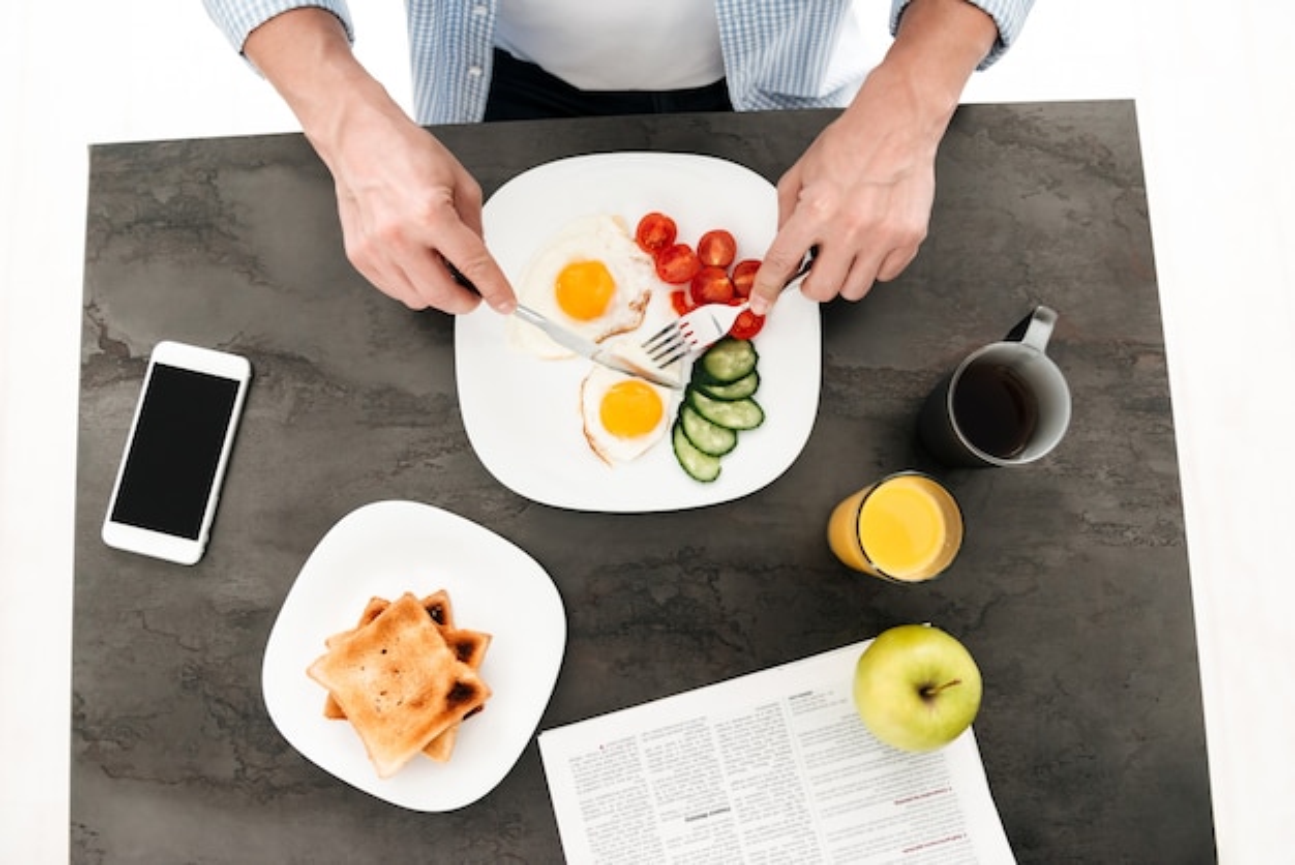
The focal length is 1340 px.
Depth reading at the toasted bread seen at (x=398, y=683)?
Close to 81.3 cm.
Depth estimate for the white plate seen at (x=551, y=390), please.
Roughly 85.4 cm from the viewpoint.
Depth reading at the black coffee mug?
81.3 cm.
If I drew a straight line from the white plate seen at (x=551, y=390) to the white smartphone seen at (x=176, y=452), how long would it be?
About 23.7 cm apart.
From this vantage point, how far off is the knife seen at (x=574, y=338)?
About 84.4 cm from the camera.
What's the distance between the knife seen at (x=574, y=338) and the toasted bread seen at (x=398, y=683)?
My estimate is 23.8 cm.
